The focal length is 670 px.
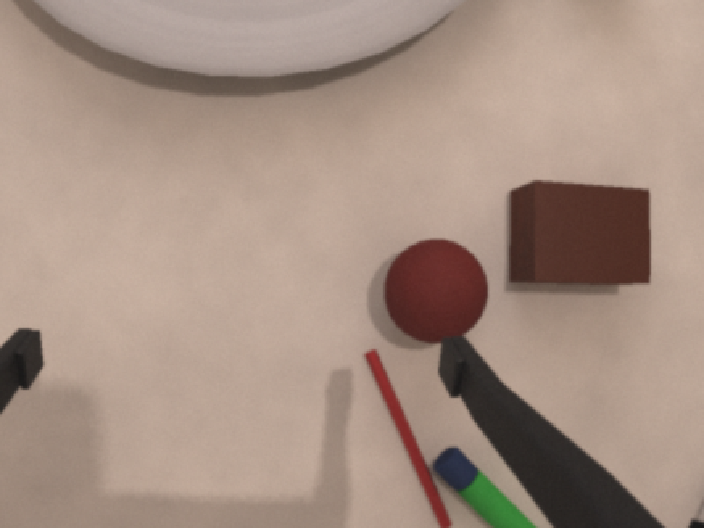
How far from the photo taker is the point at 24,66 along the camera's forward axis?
0.254 meters

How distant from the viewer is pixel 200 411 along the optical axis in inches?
10.21

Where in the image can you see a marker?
(495, 507)

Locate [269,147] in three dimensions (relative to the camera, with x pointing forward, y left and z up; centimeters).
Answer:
(26.8, 3.3, 4.7)

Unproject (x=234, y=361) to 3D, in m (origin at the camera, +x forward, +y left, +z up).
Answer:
(0.262, 0.046, -0.039)

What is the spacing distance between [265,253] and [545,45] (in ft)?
0.518

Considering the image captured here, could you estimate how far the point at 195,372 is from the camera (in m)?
0.260

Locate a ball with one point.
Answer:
(435,290)

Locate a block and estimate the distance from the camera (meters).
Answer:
(579,234), 0.256 meters

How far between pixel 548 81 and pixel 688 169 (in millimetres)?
84

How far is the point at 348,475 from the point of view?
0.267 m

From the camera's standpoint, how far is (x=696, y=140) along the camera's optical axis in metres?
0.298

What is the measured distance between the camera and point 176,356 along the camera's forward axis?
25.9 cm

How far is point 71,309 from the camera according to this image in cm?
25.3

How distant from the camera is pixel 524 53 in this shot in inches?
11.26

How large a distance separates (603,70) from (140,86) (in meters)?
0.210
